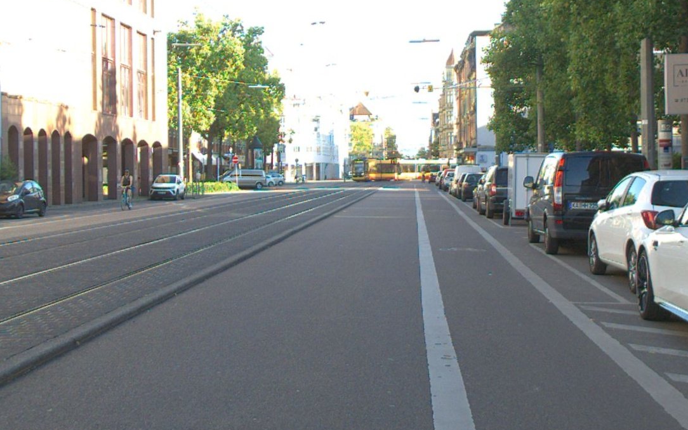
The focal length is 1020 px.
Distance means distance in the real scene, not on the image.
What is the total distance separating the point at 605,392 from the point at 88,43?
52.1 meters

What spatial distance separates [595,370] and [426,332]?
2099mm

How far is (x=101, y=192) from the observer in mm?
58333

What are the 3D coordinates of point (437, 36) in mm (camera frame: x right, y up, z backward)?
(5064, 9220, -55188)

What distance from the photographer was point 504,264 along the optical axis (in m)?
16.6

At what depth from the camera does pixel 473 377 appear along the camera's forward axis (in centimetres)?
771

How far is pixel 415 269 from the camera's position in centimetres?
1563

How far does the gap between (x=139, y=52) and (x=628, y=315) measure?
197ft

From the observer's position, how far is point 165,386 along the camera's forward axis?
7269 millimetres

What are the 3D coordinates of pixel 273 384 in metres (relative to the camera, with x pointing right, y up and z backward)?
(-0.50, -1.15, -7.36)

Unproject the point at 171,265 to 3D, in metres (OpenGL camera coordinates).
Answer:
(-2.65, -0.74, -15.82)

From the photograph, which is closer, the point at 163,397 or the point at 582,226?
the point at 163,397

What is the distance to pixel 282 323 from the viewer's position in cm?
1016

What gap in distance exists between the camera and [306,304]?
1159 centimetres

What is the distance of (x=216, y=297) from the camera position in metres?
12.2

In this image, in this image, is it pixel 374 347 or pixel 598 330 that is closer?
pixel 374 347

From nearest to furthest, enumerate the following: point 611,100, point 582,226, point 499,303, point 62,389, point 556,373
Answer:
point 62,389 < point 556,373 < point 499,303 < point 582,226 < point 611,100

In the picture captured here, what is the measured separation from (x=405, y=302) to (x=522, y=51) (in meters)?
42.2

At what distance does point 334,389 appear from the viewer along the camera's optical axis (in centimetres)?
721

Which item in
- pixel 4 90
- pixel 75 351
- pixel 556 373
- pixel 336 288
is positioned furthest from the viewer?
pixel 4 90

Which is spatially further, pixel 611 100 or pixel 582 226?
pixel 611 100

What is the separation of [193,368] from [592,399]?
9.93 ft

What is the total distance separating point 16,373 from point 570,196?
1244cm
